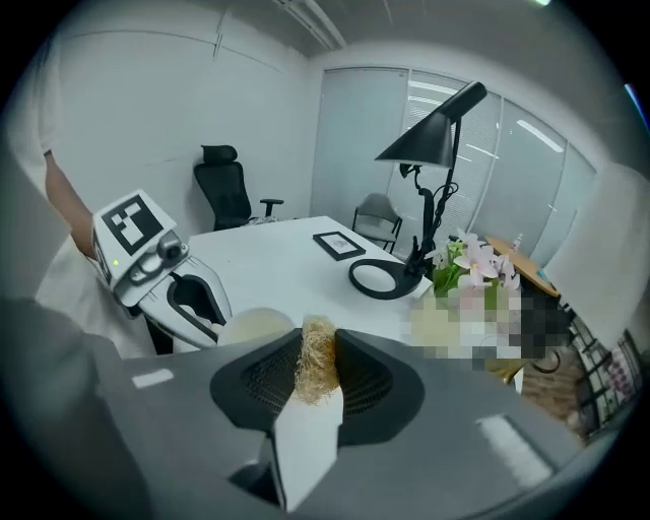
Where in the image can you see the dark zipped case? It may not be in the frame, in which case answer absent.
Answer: absent
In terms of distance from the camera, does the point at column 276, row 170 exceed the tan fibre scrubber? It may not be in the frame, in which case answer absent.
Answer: Yes
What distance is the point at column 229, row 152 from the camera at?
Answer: Somewhere near 103.6 centimetres.
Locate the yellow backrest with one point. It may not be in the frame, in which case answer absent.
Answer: absent
